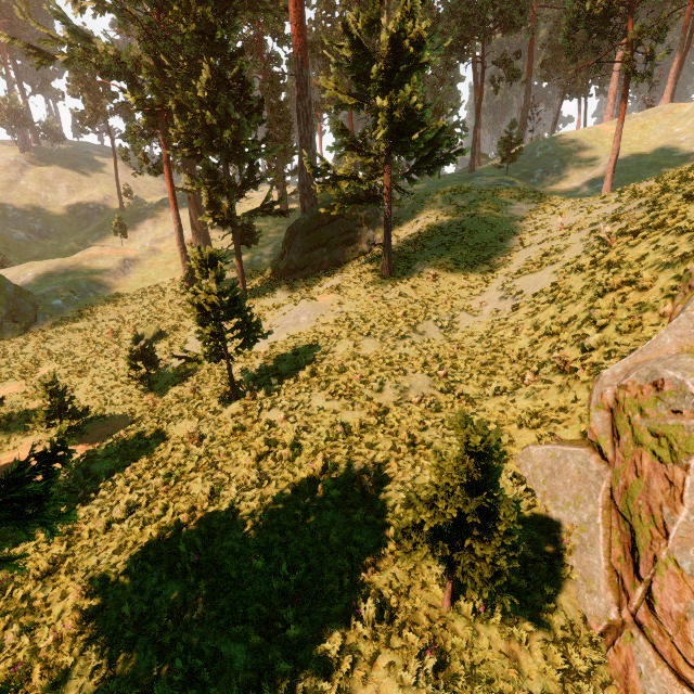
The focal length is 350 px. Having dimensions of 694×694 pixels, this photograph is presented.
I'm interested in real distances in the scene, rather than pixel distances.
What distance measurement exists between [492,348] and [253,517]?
10707mm

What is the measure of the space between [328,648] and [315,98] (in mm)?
92886

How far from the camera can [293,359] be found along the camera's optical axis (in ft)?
53.2

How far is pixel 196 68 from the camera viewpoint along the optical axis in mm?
23766

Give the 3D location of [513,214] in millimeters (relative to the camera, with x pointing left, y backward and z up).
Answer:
(-13071, -27250, 10432)

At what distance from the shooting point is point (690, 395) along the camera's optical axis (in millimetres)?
5305

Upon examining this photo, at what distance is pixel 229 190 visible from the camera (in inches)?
940

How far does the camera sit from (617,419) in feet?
21.9

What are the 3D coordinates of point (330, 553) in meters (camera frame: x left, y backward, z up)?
(0.34, -7.00, -4.16)

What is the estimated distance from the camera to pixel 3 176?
198 ft

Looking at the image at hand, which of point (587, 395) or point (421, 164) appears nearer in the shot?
point (587, 395)

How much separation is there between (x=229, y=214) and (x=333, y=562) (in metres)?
22.5

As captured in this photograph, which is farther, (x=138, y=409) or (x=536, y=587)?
(x=138, y=409)

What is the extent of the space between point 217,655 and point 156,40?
108 ft

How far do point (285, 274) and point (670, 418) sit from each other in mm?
28339

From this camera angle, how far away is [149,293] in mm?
31750

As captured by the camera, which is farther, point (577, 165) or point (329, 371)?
point (577, 165)

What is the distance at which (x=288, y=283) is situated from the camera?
29.6m

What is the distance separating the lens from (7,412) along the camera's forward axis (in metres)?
18.6

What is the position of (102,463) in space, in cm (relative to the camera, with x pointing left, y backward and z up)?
(958, -1359, -457)

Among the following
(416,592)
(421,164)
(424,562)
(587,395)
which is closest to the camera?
(416,592)

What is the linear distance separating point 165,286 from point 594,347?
3412cm

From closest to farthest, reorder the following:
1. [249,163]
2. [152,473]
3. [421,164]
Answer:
[152,473], [421,164], [249,163]
